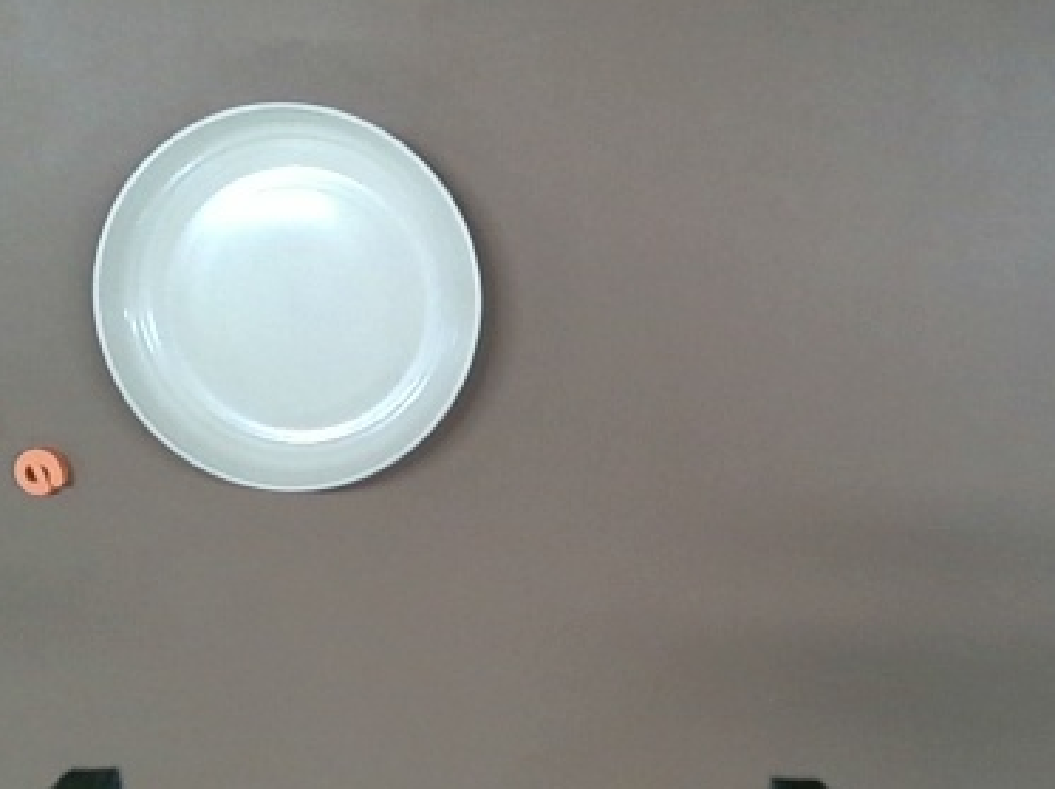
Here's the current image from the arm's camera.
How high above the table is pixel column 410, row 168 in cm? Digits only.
2.3

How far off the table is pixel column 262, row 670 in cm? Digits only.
0.0

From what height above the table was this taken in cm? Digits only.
58.6

